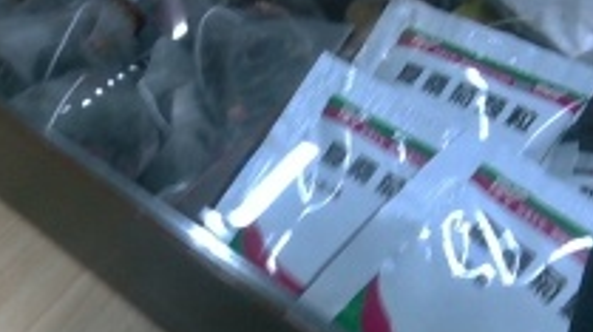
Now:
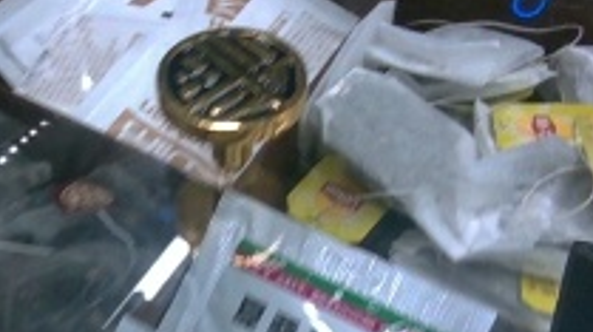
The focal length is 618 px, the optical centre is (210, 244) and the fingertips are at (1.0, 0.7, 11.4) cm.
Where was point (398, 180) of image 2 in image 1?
[529, 10]
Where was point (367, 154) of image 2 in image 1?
out of view
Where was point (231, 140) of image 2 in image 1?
out of view
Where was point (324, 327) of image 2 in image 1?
[470, 81]
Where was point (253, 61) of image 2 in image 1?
out of view
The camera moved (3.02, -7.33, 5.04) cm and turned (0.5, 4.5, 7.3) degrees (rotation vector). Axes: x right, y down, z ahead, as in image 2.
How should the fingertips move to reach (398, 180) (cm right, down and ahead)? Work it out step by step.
Same point in image 1: (529, 10)
Lens distortion: small
Corrected for the turn = (529, 10) rotated by (-0.5, -4.5, -7.3) degrees = (439, -10)
Disparity in y = -10 - 180 = -190 px
Pixels from centre = -10 - 244 = -254 px
Depth = (focal length * move down - pixels from centre * move ahead) / disparity = (618 * (-7.33) - (-254) * 5.04) / (-190) = (-4529.94 - (-1280.16)) / (-190) = -3249.78 / (-190) = 17.1 cm
Right of the camera = (x - centre x) * depth / focal length = (398 - 210) * 17.1 / 618 = 5.2 cm
Down from the camera = (y - centre y) * depth / focal length = (180 - 244) * 17.1 / 618 = -1.8 cm
Offset = (right, down, depth) - fingertips = (5.2, -1.8, 17.1) - (1.0, 0.7, 11.4) = (4.2, -2.5, 5.7) cm
Would the fingertips close on that exact spot? no
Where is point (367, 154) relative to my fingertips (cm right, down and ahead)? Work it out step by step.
Same point in image 1: out of view, so can't triangulate
Depth: about 17.0 cm
Right of the camera = (x - centre x) * depth / focal length = (367 - 210) * 17.0 / 618 = 4.3 cm
Down from the camera = (y - centre y) * depth / focal length = (154 - 244) * 17.0 / 618 = -2.5 cm
Offset = (right, down, depth) - fingertips = (4.3, -2.5, 17.0) - (1.0, 0.7, 11.4) = (3.3, -3.2, 5.6) cm
Would the fingertips close on that exact spot? no
